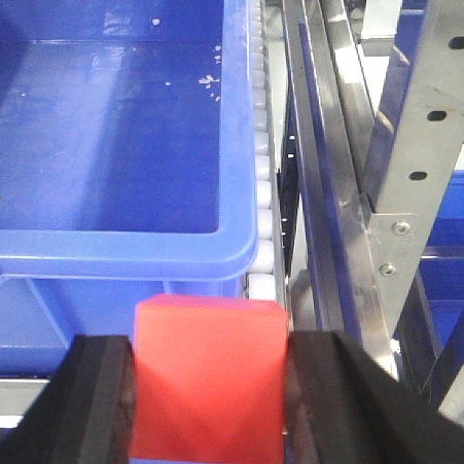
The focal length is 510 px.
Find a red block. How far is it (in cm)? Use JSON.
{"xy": [210, 378], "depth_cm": 11.1}
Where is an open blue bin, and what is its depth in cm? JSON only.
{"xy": [234, 220], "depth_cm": 24.2}
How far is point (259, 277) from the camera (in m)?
0.443
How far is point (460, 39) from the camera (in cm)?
29.3
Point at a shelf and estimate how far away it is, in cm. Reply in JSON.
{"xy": [362, 220], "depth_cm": 42.3}
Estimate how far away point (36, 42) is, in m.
0.665
